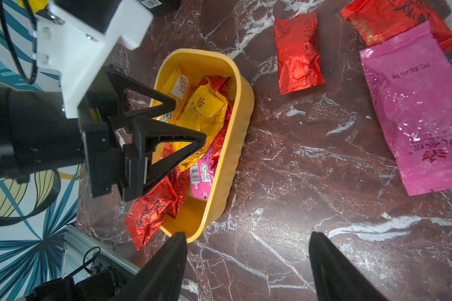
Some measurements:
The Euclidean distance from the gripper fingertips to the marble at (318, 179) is 0.160 m.
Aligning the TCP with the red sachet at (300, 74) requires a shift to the right.
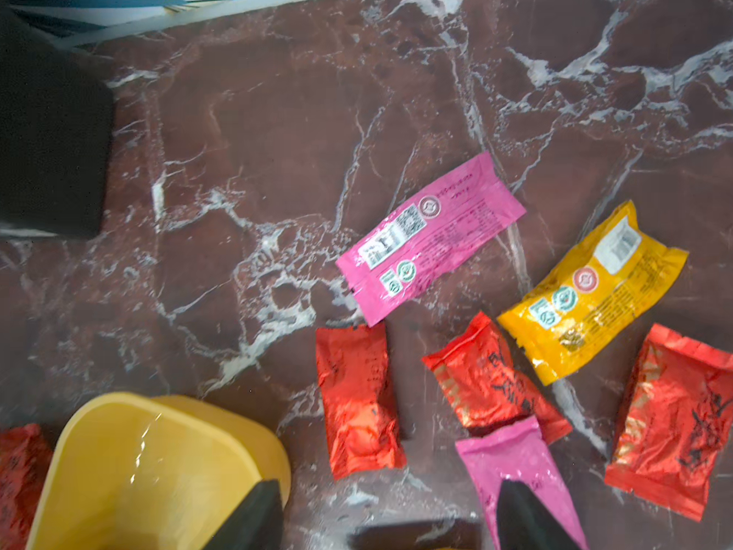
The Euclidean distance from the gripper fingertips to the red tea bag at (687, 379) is 0.228 m.
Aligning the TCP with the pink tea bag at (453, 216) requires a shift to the right.
